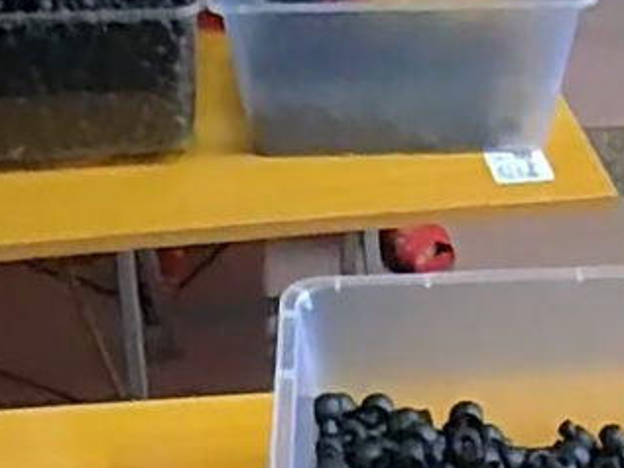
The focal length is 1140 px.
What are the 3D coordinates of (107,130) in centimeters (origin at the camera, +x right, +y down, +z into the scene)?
(-16.1, -8.1, 92.2)

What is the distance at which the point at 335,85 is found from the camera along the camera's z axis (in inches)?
36.33

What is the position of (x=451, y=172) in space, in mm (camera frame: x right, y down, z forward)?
(115, -51, 936)

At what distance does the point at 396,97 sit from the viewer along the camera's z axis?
3.031ft

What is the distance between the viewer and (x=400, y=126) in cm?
93.2

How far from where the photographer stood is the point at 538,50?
889 millimetres

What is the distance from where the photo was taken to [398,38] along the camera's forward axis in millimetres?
903

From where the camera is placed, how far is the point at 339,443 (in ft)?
1.82

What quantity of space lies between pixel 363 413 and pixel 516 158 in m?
0.40

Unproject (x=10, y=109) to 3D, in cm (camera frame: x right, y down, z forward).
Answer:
(-23.1, -9.6, 90.6)

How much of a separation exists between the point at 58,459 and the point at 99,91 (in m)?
0.31

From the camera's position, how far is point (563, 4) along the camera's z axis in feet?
2.83

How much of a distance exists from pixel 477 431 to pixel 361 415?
0.06 metres

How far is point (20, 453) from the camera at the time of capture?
70.4 centimetres

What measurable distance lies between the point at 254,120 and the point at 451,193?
17.4cm

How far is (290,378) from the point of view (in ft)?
1.69
